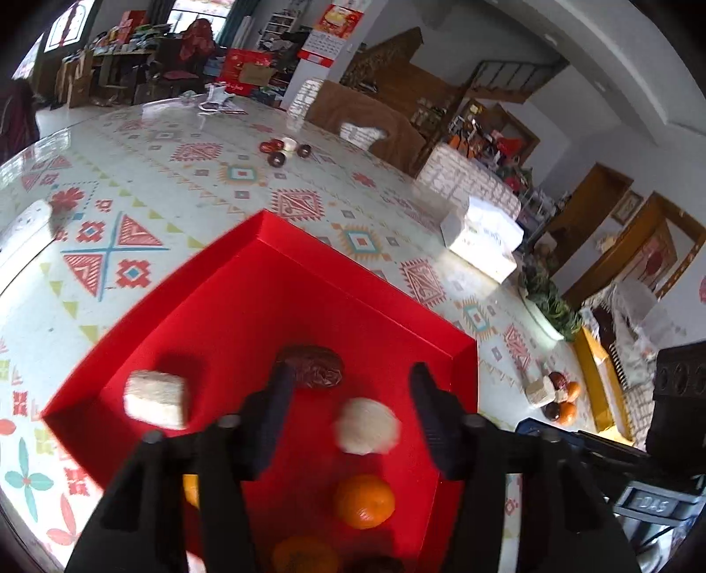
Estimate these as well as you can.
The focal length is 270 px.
Input: I want to know how far the red tray located at (264,238) is from the white tissue box located at (483,240).
Output: ~0.346m
Input: Which of pixel (525,443) and the dark red date located at (315,366) is at the front, depth-wise?
Output: I'd say pixel (525,443).
Input: Looking at this photo, what's the depth of the pale block located at (155,399)?
Output: Approximately 0.099m.
Input: Distance from camera to the white tissue box located at (483,240) minus distance to the red tray located at (264,238): what is it?
Output: Something like 0.169m.
Input: Judging by depth only, is pixel (517,363) nearer to the viewer than pixel (525,195)? (Y/N)
Output: Y
